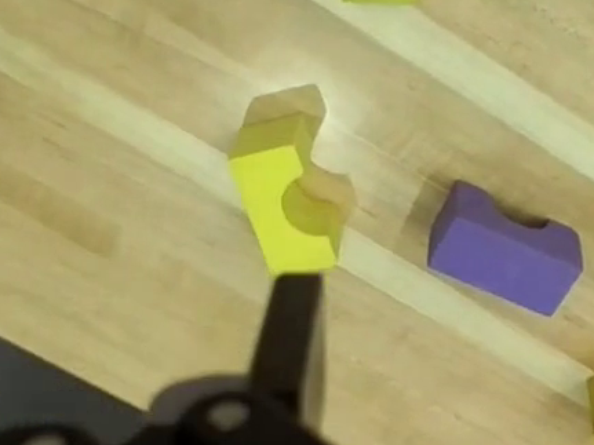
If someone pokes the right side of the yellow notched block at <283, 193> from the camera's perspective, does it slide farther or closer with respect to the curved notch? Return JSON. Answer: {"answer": "farther"}
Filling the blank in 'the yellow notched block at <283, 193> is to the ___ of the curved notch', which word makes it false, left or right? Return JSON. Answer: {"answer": "right"}
